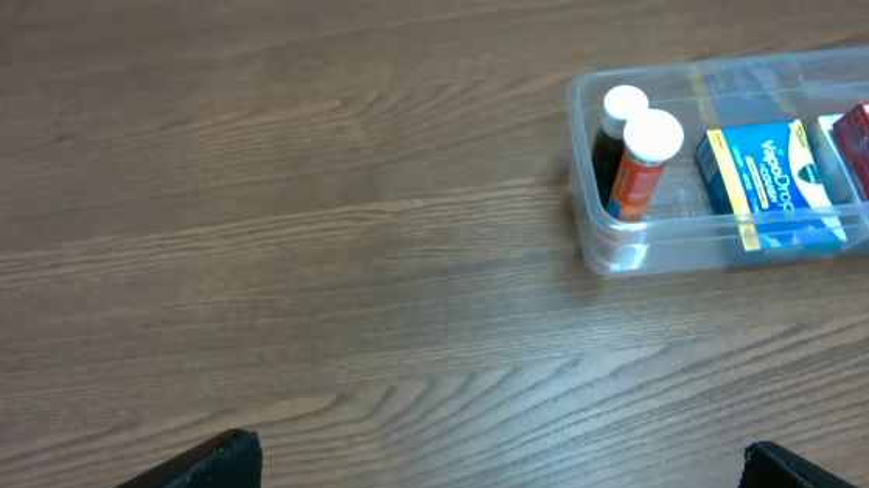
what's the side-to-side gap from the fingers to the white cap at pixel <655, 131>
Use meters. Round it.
About 0.09 m to the right.
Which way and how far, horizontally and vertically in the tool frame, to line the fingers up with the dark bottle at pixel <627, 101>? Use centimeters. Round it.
It's 8 cm to the right and 3 cm up.
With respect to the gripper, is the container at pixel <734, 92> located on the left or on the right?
Right!
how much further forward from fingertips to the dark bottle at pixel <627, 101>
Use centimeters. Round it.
28 cm forward.
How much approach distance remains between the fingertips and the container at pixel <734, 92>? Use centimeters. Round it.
Something like 34 cm.
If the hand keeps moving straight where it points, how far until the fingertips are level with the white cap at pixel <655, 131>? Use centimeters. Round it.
Approx. 23 cm.
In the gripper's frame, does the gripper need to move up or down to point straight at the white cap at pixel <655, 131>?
To aim directly at the white cap at pixel <655, 131>, the end effector must shift, in its own frame, up.
